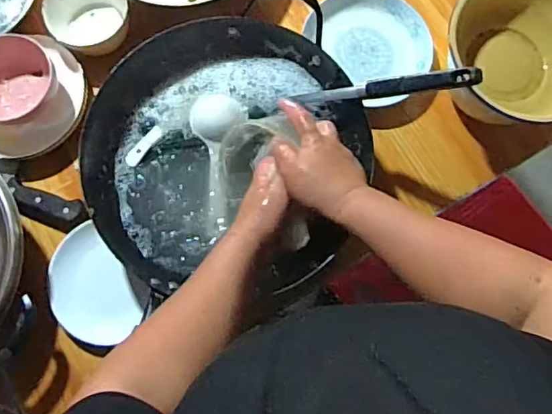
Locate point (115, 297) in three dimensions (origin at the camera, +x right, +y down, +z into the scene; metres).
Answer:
(-0.203, 0.114, 0.683)

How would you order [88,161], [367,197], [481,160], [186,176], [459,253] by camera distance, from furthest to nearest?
[481,160]
[186,176]
[88,161]
[367,197]
[459,253]

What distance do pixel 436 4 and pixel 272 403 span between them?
67.4 cm

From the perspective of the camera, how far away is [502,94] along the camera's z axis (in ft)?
2.32

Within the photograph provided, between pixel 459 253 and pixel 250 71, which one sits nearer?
pixel 459 253

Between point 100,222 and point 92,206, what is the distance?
21mm

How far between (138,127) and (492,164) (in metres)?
0.48

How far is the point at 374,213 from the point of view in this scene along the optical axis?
52.1cm

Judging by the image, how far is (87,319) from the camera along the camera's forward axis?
0.67 m

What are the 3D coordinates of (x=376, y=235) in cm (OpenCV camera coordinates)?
(9.3, 2.5, 50.9)

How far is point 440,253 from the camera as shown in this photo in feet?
1.56

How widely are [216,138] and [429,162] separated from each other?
28.9cm

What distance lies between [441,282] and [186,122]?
1.220ft

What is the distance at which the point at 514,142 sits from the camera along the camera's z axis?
739mm

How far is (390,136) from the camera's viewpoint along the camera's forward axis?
73.4cm

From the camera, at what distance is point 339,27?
2.471 feet

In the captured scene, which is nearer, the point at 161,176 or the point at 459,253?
the point at 459,253

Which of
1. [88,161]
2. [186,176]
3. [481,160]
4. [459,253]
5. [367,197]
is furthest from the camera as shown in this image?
[481,160]

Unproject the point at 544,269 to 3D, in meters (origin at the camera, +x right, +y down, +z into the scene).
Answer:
(0.205, 0.047, 0.426)

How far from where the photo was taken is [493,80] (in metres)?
0.71

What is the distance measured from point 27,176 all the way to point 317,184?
0.40m

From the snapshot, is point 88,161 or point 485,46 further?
point 485,46

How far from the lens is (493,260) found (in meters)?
0.45
